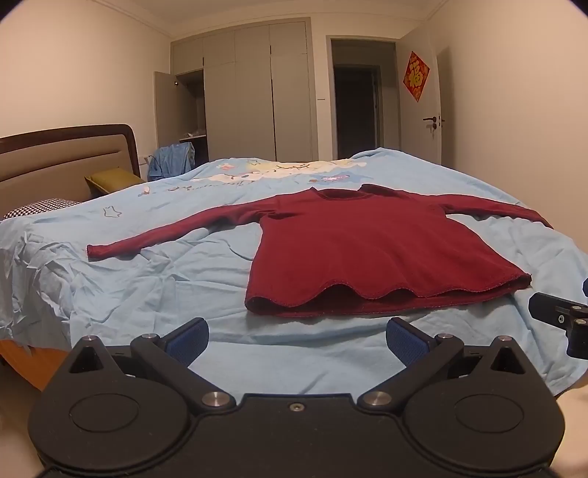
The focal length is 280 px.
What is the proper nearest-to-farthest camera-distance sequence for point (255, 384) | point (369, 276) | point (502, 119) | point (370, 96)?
point (255, 384) → point (369, 276) → point (502, 119) → point (370, 96)

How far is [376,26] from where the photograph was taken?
7.448 feet

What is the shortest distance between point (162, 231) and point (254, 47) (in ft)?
10.089

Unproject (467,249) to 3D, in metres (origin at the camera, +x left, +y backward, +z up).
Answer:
(-0.261, -0.369, 0.007)

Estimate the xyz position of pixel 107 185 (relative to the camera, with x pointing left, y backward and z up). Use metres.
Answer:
(1.273, -1.464, 0.460)

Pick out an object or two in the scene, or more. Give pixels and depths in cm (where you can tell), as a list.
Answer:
- red decoration [416,75]: 211.9 cm
- dark doorway [358,107]: 398.4 cm
- padded headboard [66,161]
- light blue bedsheet [154,286]: 31.4 cm

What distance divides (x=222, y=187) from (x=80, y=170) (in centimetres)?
124.2

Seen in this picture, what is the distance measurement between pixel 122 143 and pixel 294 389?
2.384m

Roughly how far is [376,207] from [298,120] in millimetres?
2617

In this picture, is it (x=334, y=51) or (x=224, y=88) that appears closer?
(x=224, y=88)

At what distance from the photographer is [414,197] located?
674 mm

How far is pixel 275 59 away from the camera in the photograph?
8.317 ft

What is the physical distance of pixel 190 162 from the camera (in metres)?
2.634

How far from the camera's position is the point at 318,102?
2724 mm

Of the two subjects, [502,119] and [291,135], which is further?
[291,135]

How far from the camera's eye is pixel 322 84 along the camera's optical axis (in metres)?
2.639

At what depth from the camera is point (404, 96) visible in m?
2.479

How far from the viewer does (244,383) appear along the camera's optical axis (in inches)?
9.06
